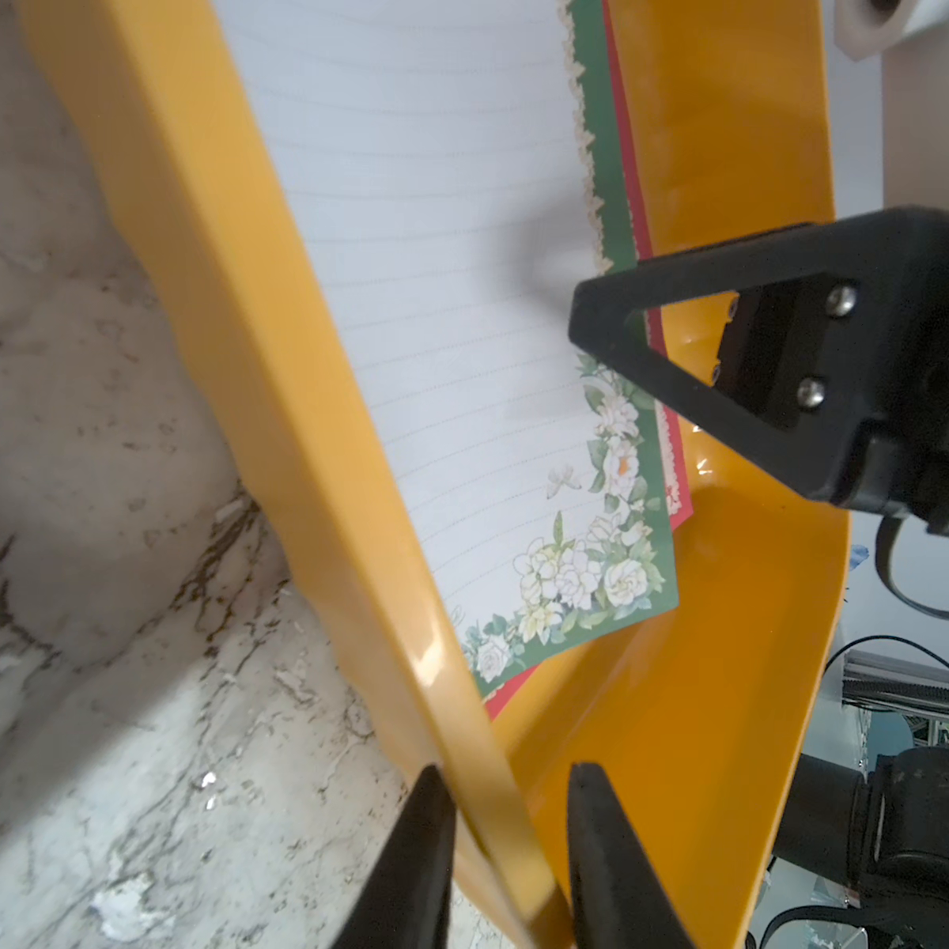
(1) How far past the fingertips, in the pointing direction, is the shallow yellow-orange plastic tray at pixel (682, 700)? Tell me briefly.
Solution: It's 9.0 centimetres.
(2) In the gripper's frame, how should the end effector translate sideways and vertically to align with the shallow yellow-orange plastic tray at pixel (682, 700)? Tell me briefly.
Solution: Shift 7.1 centimetres to the right and 7.9 centimetres down.
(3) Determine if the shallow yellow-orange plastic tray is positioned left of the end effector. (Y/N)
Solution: N.
